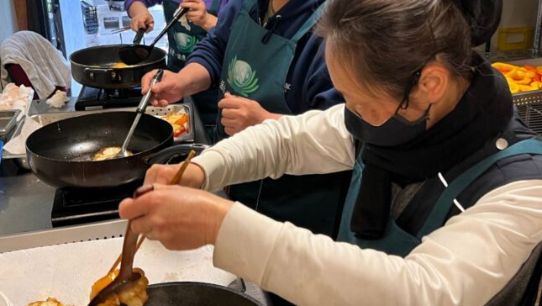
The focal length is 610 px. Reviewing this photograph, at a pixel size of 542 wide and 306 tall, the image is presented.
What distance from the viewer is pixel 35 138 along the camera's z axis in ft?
5.54

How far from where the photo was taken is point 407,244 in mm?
1069

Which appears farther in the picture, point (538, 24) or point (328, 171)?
point (538, 24)

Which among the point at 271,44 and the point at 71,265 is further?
the point at 271,44

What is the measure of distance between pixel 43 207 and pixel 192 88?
633 mm

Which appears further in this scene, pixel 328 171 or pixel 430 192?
pixel 328 171

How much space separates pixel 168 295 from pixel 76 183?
17.6 inches

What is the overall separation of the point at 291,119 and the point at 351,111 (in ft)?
0.89

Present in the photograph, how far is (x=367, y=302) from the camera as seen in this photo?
0.81 metres

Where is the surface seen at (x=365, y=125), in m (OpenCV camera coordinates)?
(0.17, -0.05, 1.06)

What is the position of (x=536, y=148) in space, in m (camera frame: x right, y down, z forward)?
(0.42, -0.01, 0.97)

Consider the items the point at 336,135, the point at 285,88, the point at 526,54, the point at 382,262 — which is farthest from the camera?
the point at 526,54

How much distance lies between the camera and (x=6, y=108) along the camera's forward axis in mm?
2234

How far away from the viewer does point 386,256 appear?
840 millimetres

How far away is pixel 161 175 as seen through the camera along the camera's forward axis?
1.11 meters

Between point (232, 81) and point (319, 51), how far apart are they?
1.35ft

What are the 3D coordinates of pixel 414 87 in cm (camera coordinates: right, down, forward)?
(22, -10, 94)

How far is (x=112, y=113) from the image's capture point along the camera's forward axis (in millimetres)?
1827

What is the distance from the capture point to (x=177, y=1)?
280 centimetres

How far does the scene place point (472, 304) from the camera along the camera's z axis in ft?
2.79

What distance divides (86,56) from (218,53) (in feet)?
2.33

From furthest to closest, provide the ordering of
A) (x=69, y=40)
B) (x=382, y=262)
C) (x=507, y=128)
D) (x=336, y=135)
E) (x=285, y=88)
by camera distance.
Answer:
1. (x=69, y=40)
2. (x=285, y=88)
3. (x=336, y=135)
4. (x=507, y=128)
5. (x=382, y=262)

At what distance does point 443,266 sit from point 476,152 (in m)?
0.24
